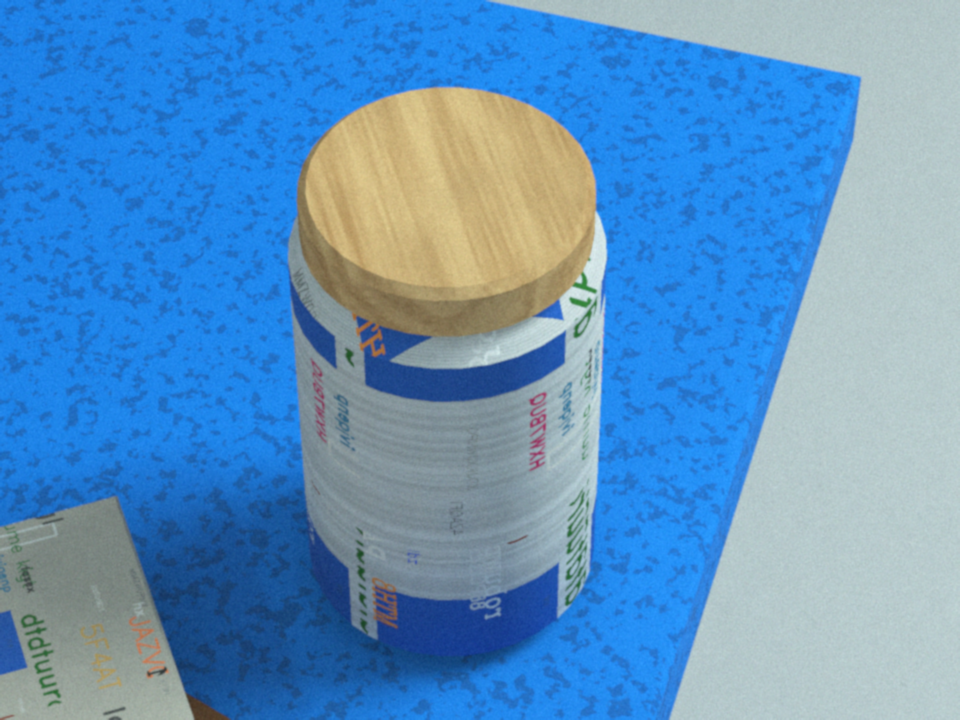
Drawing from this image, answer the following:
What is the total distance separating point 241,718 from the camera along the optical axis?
2.258 feet

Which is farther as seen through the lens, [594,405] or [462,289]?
[594,405]

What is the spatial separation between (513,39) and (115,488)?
0.194m

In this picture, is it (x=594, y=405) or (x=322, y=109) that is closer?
(x=594, y=405)

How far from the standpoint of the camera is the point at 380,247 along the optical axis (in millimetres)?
611

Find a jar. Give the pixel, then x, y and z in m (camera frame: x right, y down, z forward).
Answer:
(449, 367), at (-0.006, 0.002, 0.615)

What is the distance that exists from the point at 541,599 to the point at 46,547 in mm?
116

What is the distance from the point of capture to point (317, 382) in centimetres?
64.1

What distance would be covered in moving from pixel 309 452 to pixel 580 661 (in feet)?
0.282

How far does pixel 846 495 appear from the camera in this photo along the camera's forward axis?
150.3 cm

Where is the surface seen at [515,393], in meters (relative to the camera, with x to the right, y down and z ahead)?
(0.008, 0.007, 0.626)

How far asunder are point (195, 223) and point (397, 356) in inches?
7.55

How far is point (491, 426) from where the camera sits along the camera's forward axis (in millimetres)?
632

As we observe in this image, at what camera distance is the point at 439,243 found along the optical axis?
24.09 inches

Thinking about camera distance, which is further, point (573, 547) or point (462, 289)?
point (573, 547)

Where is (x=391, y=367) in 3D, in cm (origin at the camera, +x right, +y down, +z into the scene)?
(-1.9, 0.2, 61.8)

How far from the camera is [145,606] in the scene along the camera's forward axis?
672mm

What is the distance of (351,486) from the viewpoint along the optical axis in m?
0.657
